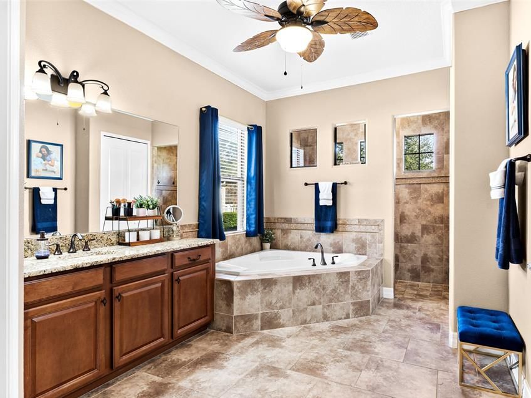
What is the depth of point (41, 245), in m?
2.221
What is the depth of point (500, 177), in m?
2.111
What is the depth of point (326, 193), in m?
4.492
